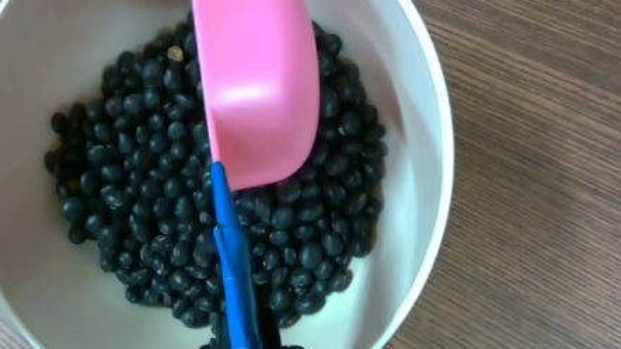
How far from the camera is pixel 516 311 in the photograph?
0.215 meters

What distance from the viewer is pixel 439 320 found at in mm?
221

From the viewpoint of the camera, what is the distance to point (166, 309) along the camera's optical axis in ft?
0.626

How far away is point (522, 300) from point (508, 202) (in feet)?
0.148

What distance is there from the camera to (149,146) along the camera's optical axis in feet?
0.623

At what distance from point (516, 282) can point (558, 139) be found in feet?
0.215

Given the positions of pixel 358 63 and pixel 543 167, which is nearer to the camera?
pixel 358 63

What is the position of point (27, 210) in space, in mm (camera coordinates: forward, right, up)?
(172, -115, -15)

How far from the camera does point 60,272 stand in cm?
17.3

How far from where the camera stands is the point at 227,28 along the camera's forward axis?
0.125 meters

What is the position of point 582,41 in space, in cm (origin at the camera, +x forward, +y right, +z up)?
(20.9, 11.4, 5.6)

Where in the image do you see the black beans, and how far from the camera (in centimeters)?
(140, 195), 18.8 centimeters

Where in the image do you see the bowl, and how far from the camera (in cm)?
[0, 252], 15.7 cm

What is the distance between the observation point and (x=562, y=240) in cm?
21.1

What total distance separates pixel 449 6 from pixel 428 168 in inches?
4.53

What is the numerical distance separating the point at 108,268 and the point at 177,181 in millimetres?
49

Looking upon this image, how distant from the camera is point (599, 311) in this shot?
209 millimetres

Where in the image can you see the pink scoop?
(258, 69)

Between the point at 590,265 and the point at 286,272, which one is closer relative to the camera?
the point at 286,272

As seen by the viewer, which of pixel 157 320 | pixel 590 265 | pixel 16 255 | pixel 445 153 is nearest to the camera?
pixel 445 153
